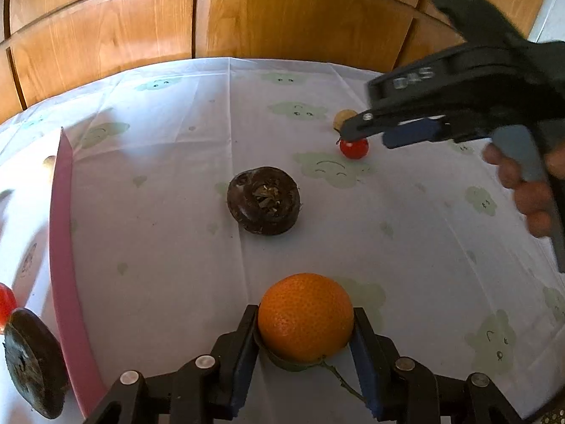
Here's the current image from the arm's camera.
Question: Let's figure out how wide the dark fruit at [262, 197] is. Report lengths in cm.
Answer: 4.2 cm

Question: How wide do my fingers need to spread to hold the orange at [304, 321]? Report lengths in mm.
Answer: 38 mm

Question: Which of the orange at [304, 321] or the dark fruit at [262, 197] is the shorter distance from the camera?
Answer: The orange

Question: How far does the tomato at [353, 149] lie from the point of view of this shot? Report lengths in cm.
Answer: 20.7 cm

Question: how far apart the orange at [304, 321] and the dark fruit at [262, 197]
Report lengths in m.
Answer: 0.077 m

